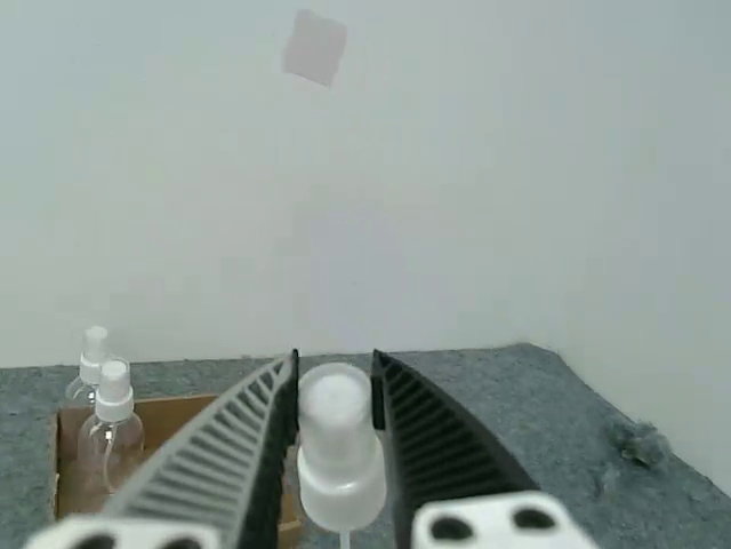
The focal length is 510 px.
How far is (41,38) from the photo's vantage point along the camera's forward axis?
40.2 cm

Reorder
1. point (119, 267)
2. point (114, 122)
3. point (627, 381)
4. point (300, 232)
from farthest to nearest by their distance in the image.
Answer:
point (627, 381) → point (300, 232) → point (119, 267) → point (114, 122)

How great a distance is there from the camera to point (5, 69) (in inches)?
15.74

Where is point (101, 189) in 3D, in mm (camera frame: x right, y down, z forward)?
(-240, -80, 472)

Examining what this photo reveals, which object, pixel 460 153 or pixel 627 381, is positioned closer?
pixel 460 153

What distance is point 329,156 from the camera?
0.558 metres

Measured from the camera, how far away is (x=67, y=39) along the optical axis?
0.410 meters

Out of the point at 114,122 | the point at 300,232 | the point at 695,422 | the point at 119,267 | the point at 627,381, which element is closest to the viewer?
the point at 114,122

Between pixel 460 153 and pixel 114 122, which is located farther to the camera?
pixel 460 153

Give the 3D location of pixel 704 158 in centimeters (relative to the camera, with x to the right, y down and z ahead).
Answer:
(42.9, -14.9, 65.0)

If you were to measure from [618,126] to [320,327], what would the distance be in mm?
511

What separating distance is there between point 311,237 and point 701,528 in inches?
21.39

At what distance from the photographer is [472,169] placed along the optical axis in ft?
2.150

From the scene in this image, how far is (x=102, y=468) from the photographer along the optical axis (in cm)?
37.9

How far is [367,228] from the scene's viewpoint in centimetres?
62.4

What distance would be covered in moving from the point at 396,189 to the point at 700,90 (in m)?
0.424

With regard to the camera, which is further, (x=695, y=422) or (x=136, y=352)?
(x=695, y=422)

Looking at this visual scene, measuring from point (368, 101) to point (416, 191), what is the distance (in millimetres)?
131

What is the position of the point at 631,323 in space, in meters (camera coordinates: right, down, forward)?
(0.382, 0.066, 0.739)

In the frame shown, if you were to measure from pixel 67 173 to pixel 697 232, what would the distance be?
71.6cm

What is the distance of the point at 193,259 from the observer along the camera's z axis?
0.543 meters

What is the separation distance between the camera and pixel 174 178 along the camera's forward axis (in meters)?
0.497

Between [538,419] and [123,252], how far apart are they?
53.6 cm
